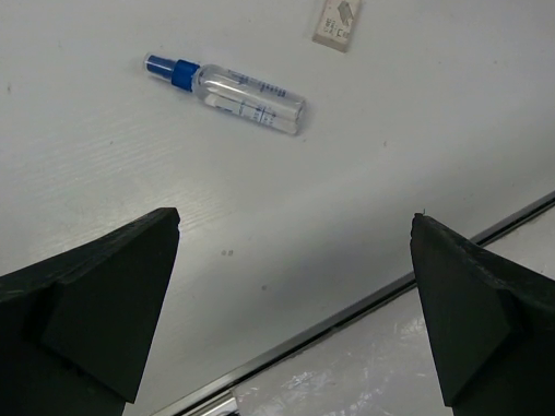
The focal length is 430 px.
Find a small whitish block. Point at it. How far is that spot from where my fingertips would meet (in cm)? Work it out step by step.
Where the fingertips would meet: at (291, 221), depth: about 14.9 cm
Small whitish block: at (342, 8), depth: about 37.5 cm
Forward = object depth - fingertip depth = 37.5 - 14.9 = 22.6 cm
Right of the fingertips: about 3.5 cm
Down from the fingertips: about -16.1 cm
Straight-line distance = sqrt(forward^2 + right^2 + down^2) = sqrt(22.6^2 + 3.5^2 + (-16.1)^2) = 28.0 cm
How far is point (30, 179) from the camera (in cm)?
31.9
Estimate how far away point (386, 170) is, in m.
0.38
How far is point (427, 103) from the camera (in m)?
0.39
